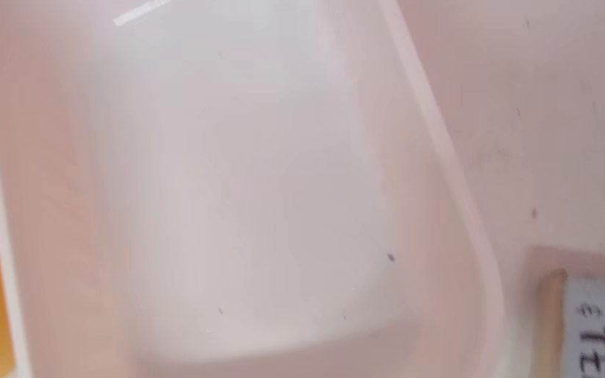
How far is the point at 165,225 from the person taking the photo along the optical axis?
9.24 inches

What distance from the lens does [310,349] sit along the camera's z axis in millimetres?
211

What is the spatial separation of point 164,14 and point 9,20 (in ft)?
0.251

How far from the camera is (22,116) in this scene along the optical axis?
21.1 cm

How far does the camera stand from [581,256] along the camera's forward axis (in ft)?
0.717

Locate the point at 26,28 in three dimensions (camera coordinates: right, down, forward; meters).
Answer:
(-0.129, -0.068, 0.232)

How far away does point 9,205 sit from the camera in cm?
18.1

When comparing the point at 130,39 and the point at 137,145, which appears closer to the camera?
the point at 137,145

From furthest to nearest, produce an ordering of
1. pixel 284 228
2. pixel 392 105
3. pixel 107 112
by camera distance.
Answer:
pixel 107 112
pixel 284 228
pixel 392 105

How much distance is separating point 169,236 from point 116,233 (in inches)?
1.07

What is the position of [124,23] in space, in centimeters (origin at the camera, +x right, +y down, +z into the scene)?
(-9.6, -8.0, 27.1)

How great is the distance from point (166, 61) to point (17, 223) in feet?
0.384

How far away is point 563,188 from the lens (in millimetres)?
229

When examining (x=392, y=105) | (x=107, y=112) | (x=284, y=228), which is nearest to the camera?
(x=392, y=105)

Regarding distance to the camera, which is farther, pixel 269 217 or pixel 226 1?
pixel 226 1

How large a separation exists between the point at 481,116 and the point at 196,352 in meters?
0.165

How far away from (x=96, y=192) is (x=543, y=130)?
8.28 inches

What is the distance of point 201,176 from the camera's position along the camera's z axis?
242 mm

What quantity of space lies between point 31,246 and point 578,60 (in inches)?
9.78

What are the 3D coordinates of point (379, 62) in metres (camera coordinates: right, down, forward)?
(0.028, -0.044, 0.206)

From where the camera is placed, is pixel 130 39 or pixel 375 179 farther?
pixel 130 39

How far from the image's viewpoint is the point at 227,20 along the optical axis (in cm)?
26.9

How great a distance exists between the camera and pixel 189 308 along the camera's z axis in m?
0.221
